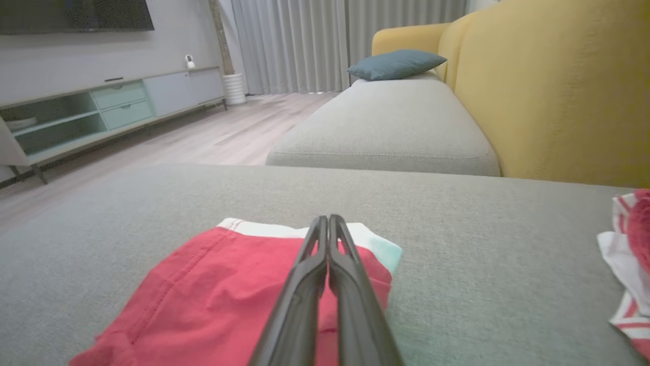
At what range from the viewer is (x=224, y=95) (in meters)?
2.993

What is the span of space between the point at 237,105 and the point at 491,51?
10.208 ft

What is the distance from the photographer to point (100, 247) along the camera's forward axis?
0.905ft

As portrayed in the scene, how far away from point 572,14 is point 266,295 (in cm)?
56.9

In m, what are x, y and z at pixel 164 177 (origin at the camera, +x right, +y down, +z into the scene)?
(-0.293, -0.048, 0.452)

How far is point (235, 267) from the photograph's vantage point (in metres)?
0.169

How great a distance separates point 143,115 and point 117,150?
359mm

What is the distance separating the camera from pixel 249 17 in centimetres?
342.5

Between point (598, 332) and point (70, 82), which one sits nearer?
point (598, 332)

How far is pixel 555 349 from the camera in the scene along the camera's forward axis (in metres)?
0.142

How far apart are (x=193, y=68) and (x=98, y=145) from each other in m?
1.142

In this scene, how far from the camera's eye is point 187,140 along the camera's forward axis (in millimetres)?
2043

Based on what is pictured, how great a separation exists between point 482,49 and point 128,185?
107.5 centimetres

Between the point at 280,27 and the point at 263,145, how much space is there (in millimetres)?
2597

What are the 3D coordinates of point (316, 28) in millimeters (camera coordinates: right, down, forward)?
(-123, -2318, 3285)

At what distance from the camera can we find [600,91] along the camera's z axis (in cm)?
34.4

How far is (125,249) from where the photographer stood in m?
0.267

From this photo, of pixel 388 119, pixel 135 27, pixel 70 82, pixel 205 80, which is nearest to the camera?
pixel 388 119

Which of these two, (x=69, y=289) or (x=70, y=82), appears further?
(x=70, y=82)

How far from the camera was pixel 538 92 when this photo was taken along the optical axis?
42.7cm

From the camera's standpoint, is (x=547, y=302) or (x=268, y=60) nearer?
(x=547, y=302)

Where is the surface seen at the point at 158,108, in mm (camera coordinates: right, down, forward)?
(-1487, -848, 2192)

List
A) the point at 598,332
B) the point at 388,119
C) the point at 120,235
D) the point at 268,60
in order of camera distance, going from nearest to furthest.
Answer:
the point at 598,332
the point at 120,235
the point at 388,119
the point at 268,60
